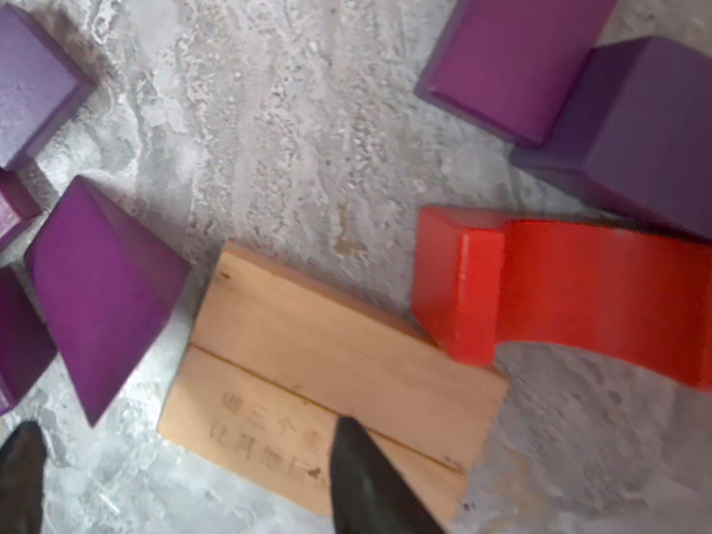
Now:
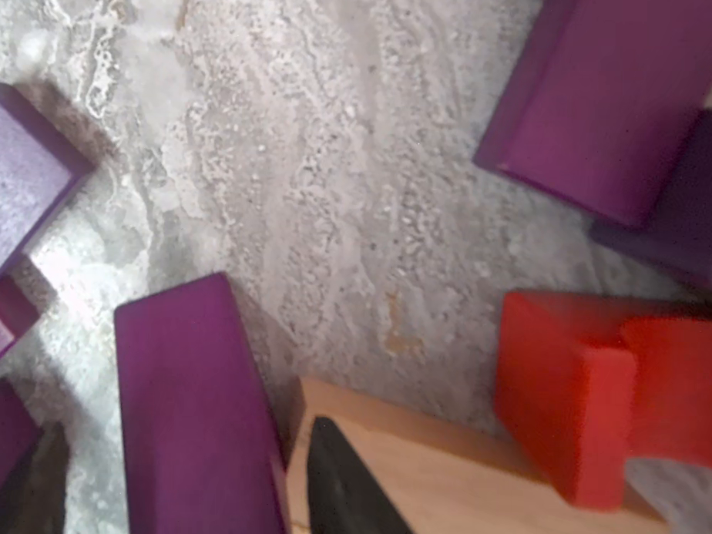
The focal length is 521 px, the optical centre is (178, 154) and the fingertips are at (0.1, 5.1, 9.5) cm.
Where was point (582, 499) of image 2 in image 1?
[454, 357]
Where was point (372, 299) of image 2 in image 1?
[325, 208]
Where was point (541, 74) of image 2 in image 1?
[467, 14]
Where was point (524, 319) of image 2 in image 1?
[431, 216]
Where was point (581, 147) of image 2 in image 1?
[496, 76]
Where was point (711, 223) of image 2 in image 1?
[587, 130]
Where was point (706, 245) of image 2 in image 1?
[582, 146]
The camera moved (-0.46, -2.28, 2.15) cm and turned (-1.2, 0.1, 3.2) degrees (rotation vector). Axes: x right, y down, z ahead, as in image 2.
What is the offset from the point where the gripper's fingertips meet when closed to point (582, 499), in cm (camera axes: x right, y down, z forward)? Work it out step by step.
Match in image 1: (454, 357)
Lens distortion: small
With the camera's turn undone = (454, 357) rotated by (1.2, -0.1, -3.2) degrees = (461, 329)
Shift in y = 329 - 499 = -170 px
Pixels from centre = 329 - 154 = 175 px
Depth = (focal length * move down - pixels from centre * move ahead) / shift = (521 * (-2.28) - 175 * 2.15) / (-170) = (-1187.88 - 376.25) / (-170) = -1564.13 / (-170) = 9.2 cm
Right of the camera: about 7.2 cm
Down from the camera: about 5.7 cm
From the fingertips = (right, down, depth) - fingertips = (7.2, 5.7, 9.2) - (0.1, 5.1, 9.5) = (7.1, 0.6, -0.3) cm
Between the fingers? no
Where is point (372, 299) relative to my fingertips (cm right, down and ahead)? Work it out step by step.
Match in image 1: (325, 208)
Lens distortion: small
With the camera's turn undone = (325, 208) rotated by (1.2, -0.1, -3.2) degrees = (326, 189)
Shift in y = 189 - 299 = -110 px
Pixels from centre = 189 - 154 = 35 px
Depth = (focal length * move down - pixels from centre * move ahead) / shift = (521 * (-2.28) - 35 * 2.15) / (-110) = (-1187.88 - 75.25) / (-110) = -1263.13 / (-110) = 11.5 cm
Right of the camera: about 4.3 cm
Down from the camera: about 3.0 cm
From the fingertips = (right, down, depth) - fingertips = (4.3, 3.0, 11.5) - (0.1, 5.1, 9.5) = (4.2, -2.1, 2.0) cm
Between the fingers? no
